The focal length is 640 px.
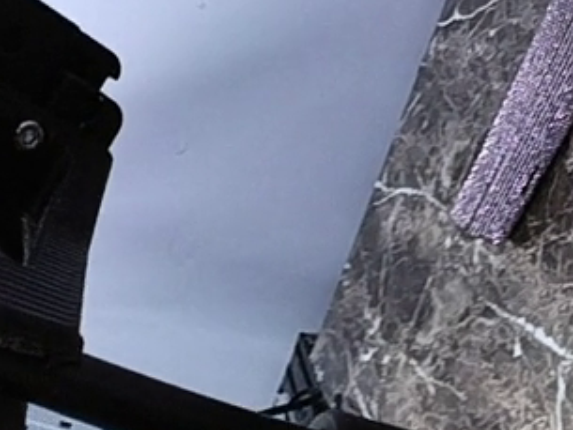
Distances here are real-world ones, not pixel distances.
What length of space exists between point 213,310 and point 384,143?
0.822ft

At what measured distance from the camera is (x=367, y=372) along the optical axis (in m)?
0.498

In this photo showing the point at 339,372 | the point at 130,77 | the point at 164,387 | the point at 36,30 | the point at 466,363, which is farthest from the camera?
the point at 130,77

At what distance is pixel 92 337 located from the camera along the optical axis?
26.44 inches

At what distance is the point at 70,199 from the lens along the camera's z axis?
12.1 centimetres

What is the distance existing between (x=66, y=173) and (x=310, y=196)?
531 mm

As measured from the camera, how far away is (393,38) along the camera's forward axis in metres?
0.620

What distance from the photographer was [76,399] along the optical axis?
88 mm

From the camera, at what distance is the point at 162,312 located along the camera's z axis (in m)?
0.674

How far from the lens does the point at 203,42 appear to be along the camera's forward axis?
1.977ft

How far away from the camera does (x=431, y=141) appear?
50.5cm

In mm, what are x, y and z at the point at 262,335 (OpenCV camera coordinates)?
(-28, 130, 692)

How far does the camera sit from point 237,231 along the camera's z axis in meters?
0.657

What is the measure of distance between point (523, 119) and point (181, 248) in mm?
422

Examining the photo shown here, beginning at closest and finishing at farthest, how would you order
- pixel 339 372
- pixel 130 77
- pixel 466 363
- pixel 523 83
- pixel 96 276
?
pixel 523 83, pixel 466 363, pixel 339 372, pixel 130 77, pixel 96 276

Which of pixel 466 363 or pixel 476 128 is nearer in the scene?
pixel 466 363

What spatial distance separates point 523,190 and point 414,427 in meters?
0.173

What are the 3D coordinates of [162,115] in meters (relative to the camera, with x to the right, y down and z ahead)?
(-0.122, -0.096, 0.617)

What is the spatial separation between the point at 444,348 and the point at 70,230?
0.321 meters

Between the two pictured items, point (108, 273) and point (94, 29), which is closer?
point (94, 29)

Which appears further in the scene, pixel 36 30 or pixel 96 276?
pixel 96 276

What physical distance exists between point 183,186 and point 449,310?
33.0cm

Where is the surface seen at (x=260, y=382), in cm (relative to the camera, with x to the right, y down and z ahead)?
(-3.2, 18.7, 70.8)
